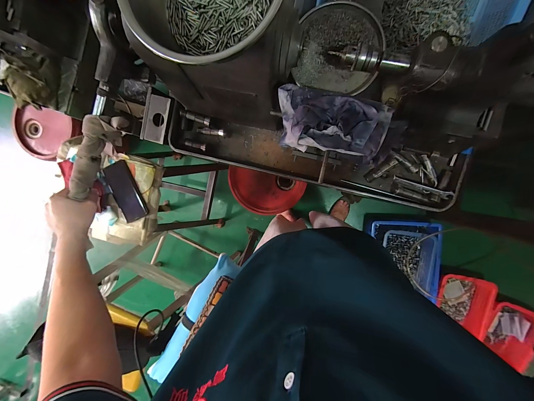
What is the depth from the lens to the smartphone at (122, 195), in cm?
62.4
